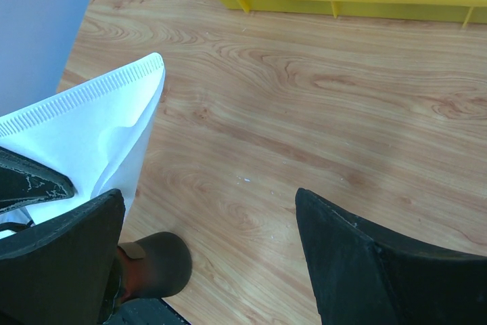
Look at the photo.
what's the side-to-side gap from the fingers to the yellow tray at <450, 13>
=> 23.9 centimeters right
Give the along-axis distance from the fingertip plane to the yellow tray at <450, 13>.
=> 20.7 centimeters
